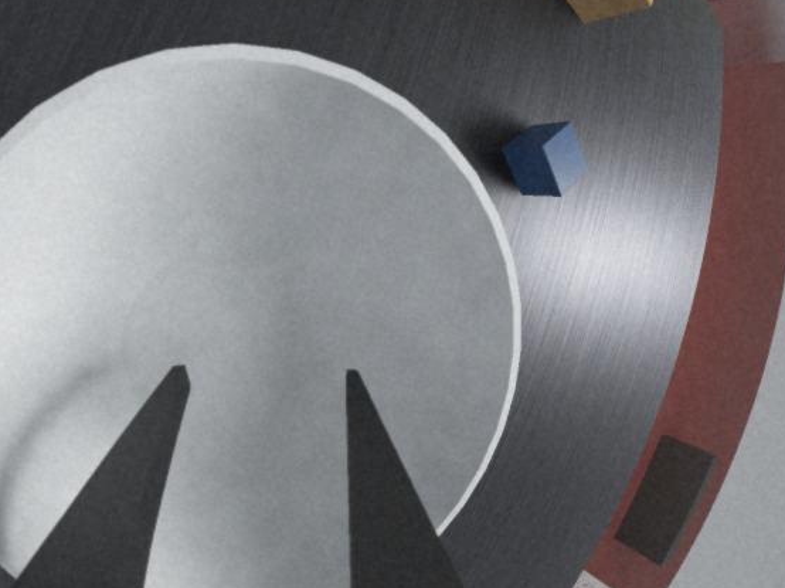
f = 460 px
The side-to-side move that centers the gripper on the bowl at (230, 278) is 1.2 cm left.
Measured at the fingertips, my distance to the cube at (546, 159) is 12.8 cm.
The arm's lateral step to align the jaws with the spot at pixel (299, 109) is 1.1 cm right.
